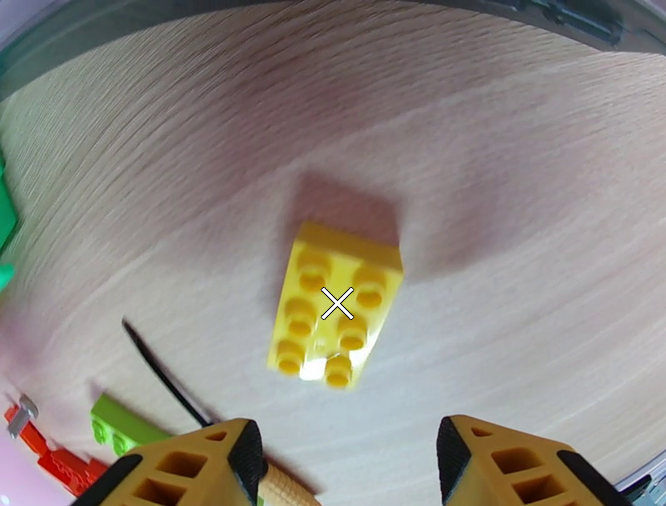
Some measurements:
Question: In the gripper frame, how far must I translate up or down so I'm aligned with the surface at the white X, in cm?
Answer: Moving 2.8 centimetres up aligns it.

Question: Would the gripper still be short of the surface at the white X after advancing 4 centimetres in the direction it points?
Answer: No

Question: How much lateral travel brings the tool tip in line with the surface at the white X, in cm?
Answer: About 0.4 centimetres left, I think.

